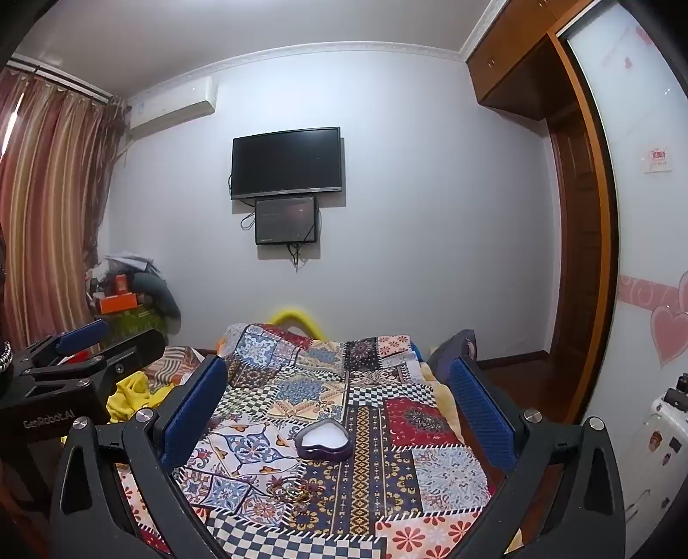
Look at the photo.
Judge whether the surface at (291, 219) lies more than 0.9 m away from the camera. (Y/N)
Y
Judge whether the surface at (416, 481) lies more than 0.7 m away from the camera. (Y/N)
N
Judge whether the surface at (423, 162) lies more than 1 m away from the camera. (Y/N)
Y
